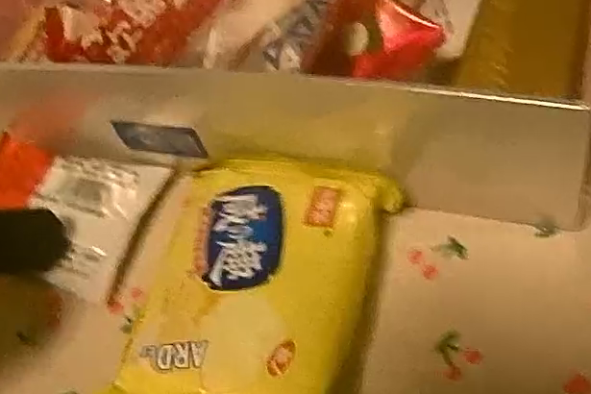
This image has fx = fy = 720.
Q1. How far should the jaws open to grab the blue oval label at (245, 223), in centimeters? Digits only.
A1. 2.1

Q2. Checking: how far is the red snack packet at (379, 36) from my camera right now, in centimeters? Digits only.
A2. 19.8

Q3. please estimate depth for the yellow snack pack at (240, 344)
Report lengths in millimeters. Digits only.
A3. 161

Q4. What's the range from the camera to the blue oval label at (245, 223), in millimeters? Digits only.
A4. 181

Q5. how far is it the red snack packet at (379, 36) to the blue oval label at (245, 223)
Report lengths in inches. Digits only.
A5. 2.6

